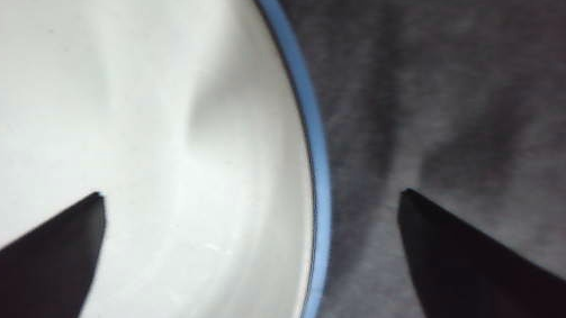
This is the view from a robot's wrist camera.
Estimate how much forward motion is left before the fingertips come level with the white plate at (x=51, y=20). 4.9 centimeters
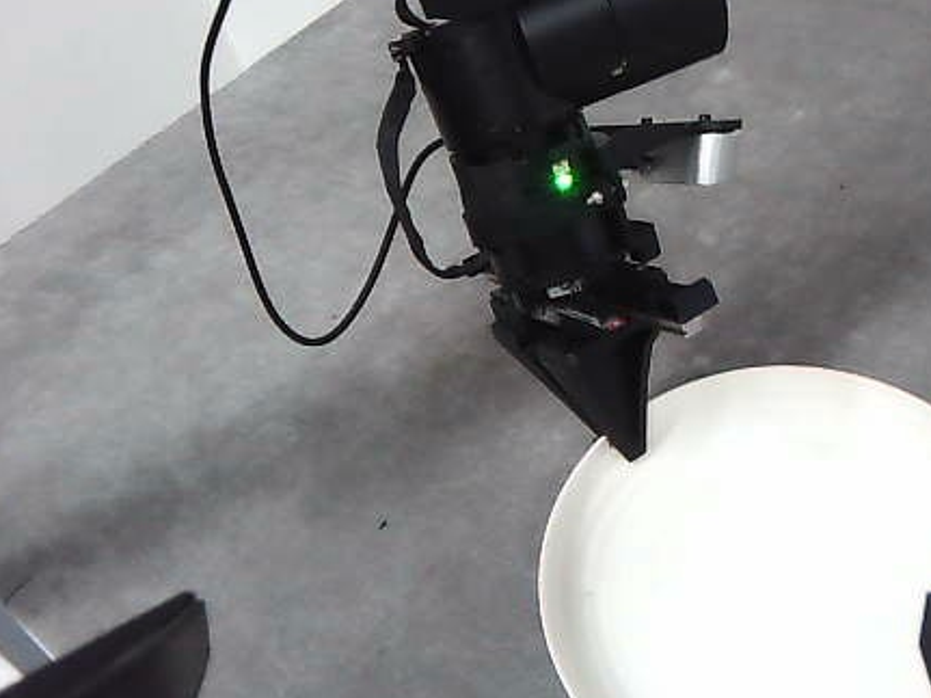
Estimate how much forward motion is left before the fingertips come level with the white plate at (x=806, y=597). 26.3 centimeters
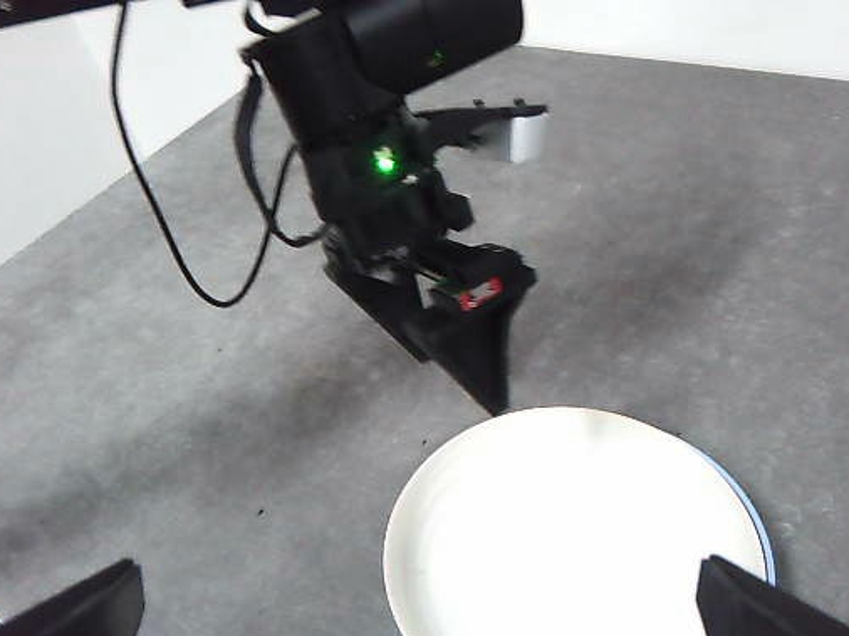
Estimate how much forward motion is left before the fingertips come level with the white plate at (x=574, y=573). 26.2 centimeters
